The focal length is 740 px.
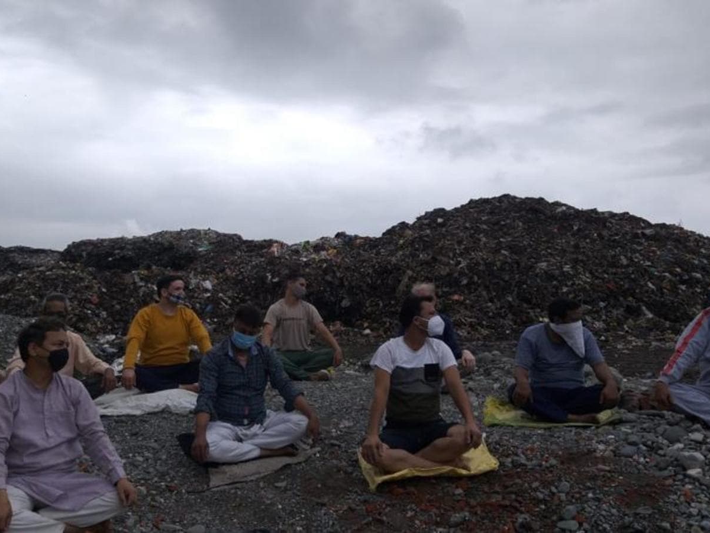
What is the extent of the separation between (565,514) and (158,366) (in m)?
3.97

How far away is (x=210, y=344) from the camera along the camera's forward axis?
6661mm

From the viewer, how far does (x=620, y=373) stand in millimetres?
9284

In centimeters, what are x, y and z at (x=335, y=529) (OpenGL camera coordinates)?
(-11, -145, -411)

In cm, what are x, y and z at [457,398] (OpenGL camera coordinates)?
(61, -79, -448)

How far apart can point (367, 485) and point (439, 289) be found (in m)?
9.34

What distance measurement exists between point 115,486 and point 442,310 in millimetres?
9817

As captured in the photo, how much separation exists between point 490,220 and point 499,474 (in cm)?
1260

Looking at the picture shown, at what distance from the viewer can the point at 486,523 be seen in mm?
4165

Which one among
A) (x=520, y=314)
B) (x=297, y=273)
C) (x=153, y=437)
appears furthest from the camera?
(x=520, y=314)

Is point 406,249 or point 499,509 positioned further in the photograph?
point 406,249

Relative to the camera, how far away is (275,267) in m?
15.5

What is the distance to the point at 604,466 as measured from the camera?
4789 millimetres

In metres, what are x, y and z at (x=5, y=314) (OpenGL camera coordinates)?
(-6.22, -0.85, -13.12)

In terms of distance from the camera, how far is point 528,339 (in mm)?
5823

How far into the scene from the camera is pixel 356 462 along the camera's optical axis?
4.96m

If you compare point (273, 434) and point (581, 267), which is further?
point (581, 267)

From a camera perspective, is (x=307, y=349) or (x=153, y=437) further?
(x=307, y=349)

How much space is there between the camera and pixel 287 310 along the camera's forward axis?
8072 mm

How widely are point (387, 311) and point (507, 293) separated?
224 cm

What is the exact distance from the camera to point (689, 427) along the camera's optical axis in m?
5.42

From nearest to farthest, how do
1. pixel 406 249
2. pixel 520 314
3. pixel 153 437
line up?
pixel 153 437 → pixel 520 314 → pixel 406 249

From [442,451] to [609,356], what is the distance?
22.4ft
